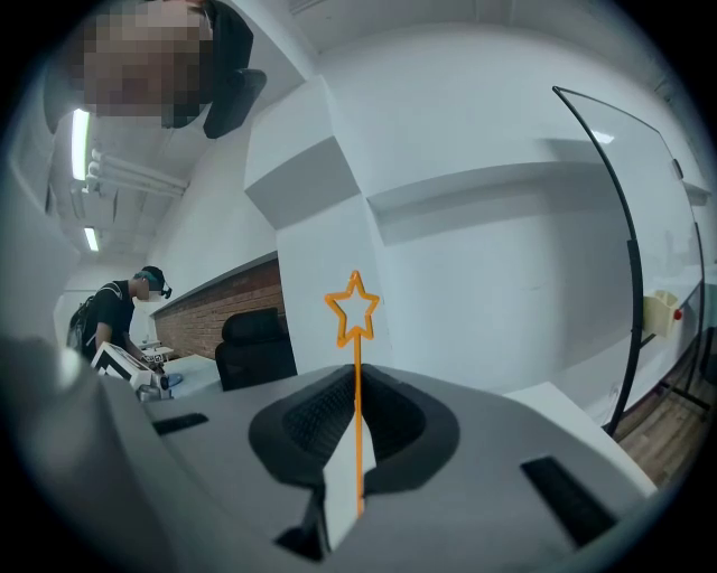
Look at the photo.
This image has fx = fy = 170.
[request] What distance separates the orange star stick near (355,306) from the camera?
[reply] roughly 52 centimeters
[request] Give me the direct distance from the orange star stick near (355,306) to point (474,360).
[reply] roughly 50 centimeters
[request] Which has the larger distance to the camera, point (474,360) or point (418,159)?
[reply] point (474,360)
